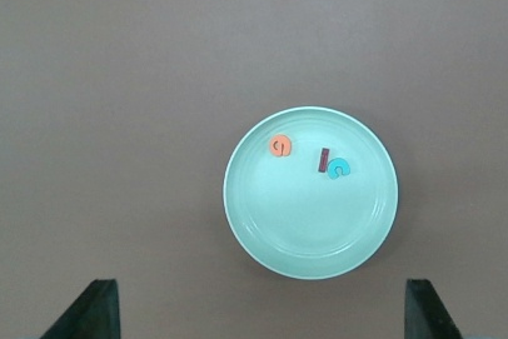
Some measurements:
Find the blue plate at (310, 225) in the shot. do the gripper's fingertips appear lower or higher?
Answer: In the shot, the gripper's fingertips appear lower than the blue plate at (310, 225).
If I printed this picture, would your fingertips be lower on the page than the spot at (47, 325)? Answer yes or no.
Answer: No.
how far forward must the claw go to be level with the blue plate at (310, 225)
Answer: 0.393 meters from the fingertips.
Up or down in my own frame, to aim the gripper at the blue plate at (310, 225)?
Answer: The gripper should go down.
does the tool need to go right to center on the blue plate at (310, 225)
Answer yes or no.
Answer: Yes
